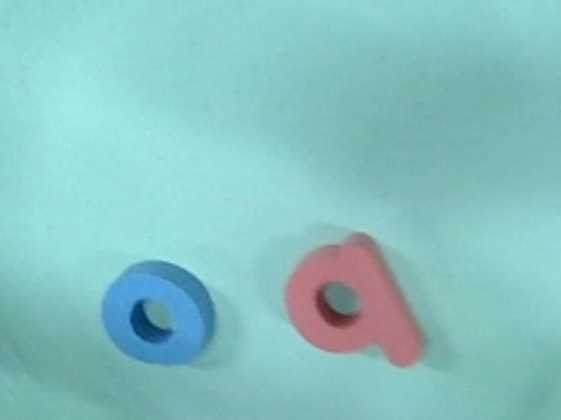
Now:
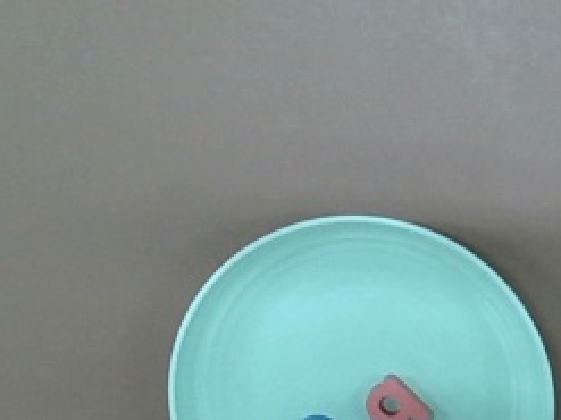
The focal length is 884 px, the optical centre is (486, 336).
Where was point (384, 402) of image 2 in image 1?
[330, 292]
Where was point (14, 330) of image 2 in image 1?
out of view
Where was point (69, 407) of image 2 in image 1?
out of view
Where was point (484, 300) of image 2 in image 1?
out of view
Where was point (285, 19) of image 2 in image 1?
out of view
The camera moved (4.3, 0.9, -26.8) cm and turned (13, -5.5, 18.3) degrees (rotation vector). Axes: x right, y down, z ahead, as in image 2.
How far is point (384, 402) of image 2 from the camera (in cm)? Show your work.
Same point in image 1: (330, 292)
Lens distortion: small
Corrected for the turn = (330, 292) rotated by (-13, 5.5, -18.3) degrees = (439, 529)
Shift in y = 529 - 402 = 127 px
Pixels from centre = 529 - 336 = 193 px
Depth = (focal length * move down - pixels from centre * move ahead) / shift = (884 * 0.9 - 193 * (-26.8)) / 127 = (795.6 - (-5172.4)) / 127 = 5968 / 127 = 47.0 cm
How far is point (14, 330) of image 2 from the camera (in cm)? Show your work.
Same point in image 1: out of view, so can't triangulate
Depth by eye ~ 47.6 cm
